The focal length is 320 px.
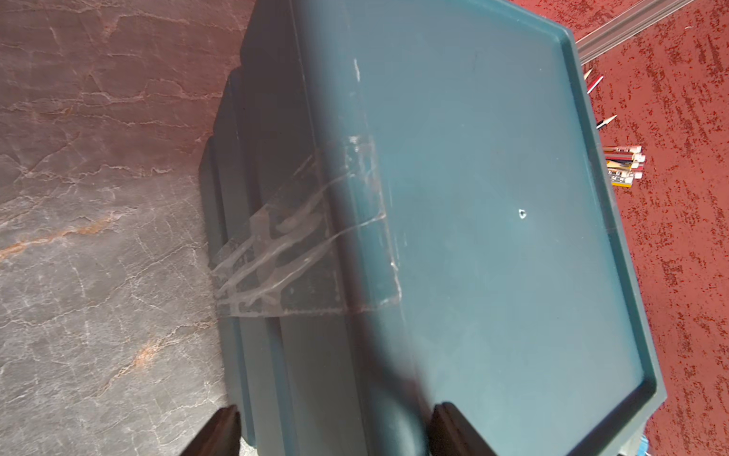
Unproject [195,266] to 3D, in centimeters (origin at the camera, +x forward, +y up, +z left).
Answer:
(26.3, -3.1, 14.7)

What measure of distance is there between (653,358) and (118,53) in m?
0.429

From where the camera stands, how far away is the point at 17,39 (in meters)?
0.223

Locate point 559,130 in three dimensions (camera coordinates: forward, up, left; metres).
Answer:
(0.184, 0.049, -0.103)

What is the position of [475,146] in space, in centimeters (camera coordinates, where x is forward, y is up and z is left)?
(13.8, 3.1, -4.5)

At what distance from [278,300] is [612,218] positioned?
187 millimetres

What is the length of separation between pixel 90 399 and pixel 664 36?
2.974 feet

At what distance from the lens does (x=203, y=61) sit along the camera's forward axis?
0.993 ft

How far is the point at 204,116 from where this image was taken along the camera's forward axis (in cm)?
29.3

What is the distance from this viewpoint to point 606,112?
670 millimetres

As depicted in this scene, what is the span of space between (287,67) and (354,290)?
0.076 m

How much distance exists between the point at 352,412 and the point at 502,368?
62 mm

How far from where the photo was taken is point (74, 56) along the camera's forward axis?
24.2 centimetres

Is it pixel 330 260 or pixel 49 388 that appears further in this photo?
pixel 49 388

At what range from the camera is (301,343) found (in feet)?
0.392

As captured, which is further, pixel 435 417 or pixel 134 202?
pixel 134 202

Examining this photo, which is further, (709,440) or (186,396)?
(709,440)

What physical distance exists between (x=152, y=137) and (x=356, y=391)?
278mm

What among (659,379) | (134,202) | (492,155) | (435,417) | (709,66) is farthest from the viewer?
(709,66)

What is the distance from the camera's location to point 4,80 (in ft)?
0.700

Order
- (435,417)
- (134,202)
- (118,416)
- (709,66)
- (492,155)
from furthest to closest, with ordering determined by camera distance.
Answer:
(709,66) > (134,202) > (118,416) > (492,155) > (435,417)

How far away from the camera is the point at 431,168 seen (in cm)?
12.0

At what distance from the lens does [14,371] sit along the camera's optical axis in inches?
7.38
